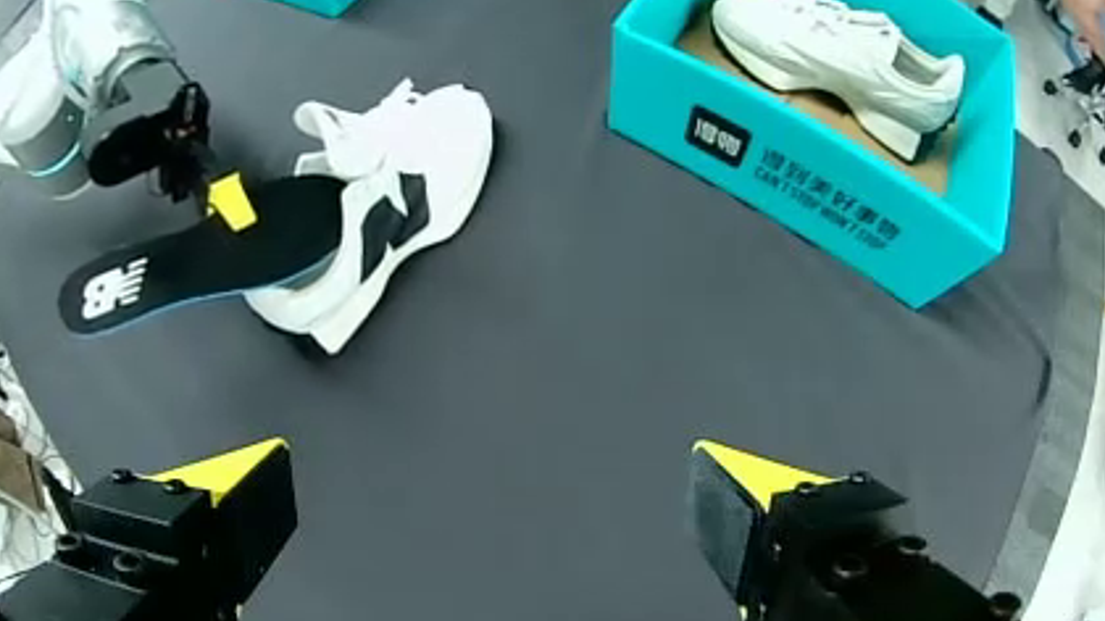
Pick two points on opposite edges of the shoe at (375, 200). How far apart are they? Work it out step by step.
Physical size: about 25.7 cm
Edge pixels: (332, 354), (408, 83)
Apparent size = sqrt((408 - 332)^2 + (354 - 83)^2) = 281 px
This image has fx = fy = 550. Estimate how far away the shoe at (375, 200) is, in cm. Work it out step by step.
Distance = focal length * physical size / apparent size = 550 * 25.7 / 281 = 50.3 cm
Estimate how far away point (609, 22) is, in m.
0.599
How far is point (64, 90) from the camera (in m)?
0.394
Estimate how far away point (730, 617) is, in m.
0.347
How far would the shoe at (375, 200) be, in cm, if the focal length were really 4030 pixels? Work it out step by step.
Distance = focal length * physical size / apparent size = 4030 * 25.7 / 281 = 368.6 cm
